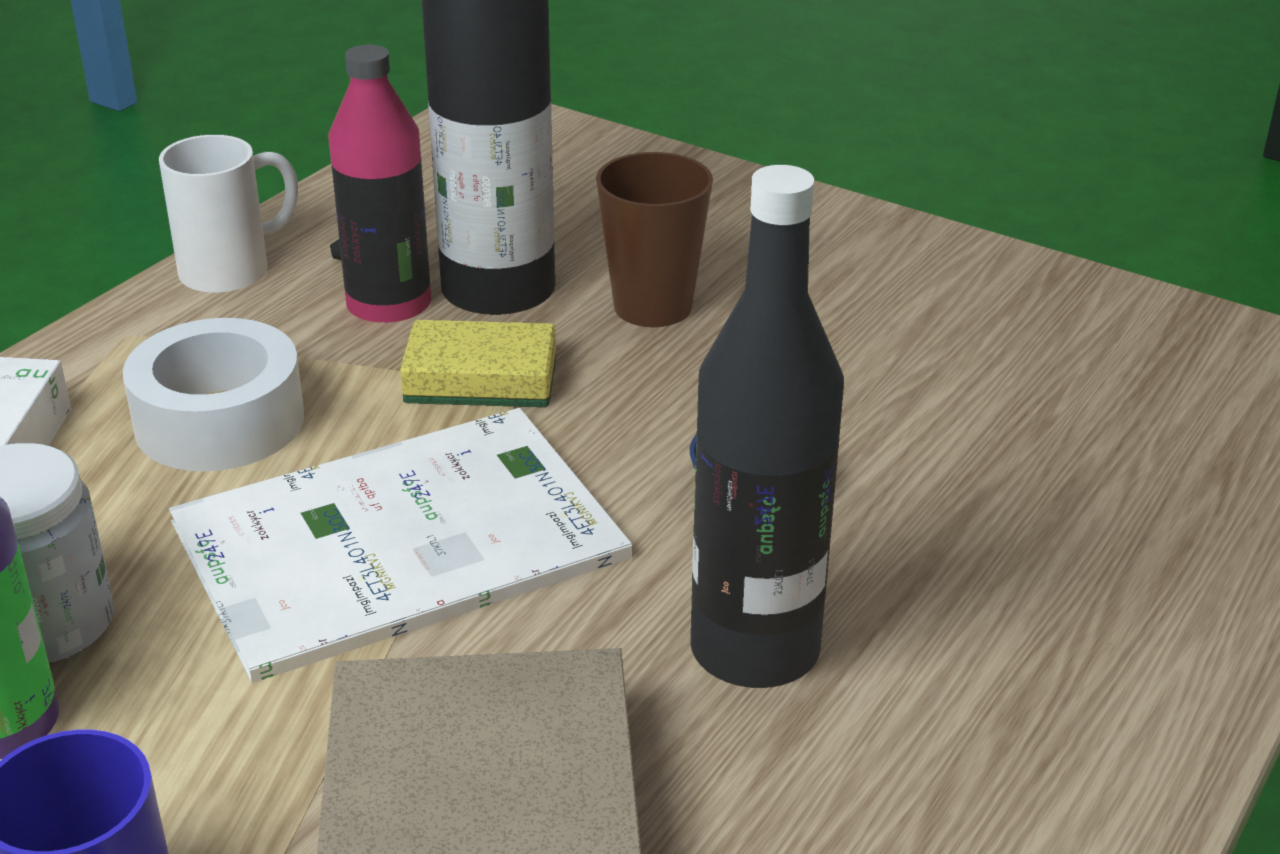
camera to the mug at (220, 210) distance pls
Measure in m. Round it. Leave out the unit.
1.3
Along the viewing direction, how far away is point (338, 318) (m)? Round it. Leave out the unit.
1.3
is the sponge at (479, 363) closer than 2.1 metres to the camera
Yes.
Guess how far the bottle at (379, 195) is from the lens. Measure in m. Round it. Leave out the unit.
1.2
